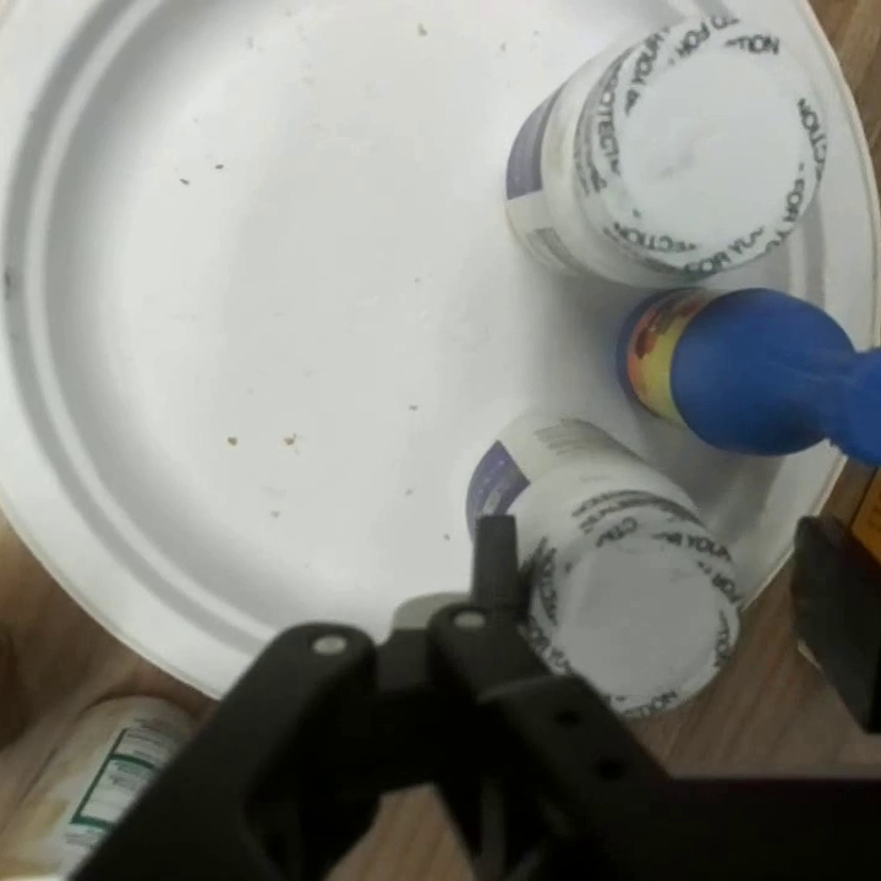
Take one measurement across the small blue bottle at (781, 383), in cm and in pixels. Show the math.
Real size ≈ 3.0 cm
Opposite edges: (775, 455), (790, 296)
Size in pixels = √((790 - 775)² + (455 - 296)²) = 160 px
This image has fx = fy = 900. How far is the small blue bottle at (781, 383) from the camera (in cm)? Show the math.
Distance = focal length × real size / size in pixels = 900 × 3.0 / 160 = 16.9 cm
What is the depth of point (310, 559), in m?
0.234
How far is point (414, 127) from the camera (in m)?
0.217
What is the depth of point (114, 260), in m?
0.211
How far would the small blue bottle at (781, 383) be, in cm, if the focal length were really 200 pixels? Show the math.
Distance = focal length × real size / size in pixels = 200 × 3.0 / 160 = 3.8 cm
